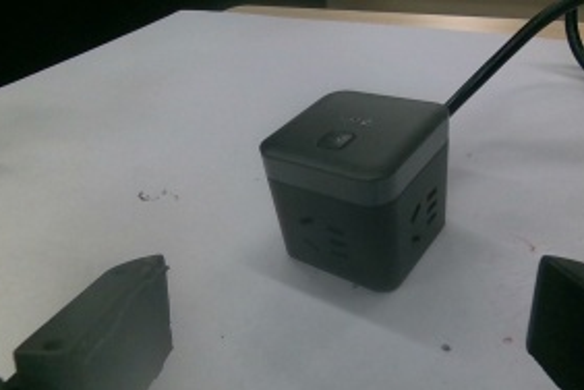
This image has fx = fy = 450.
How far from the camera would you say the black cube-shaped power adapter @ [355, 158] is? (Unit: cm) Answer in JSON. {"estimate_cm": 15.8}
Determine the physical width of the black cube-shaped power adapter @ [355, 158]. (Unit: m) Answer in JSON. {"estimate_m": 0.073}
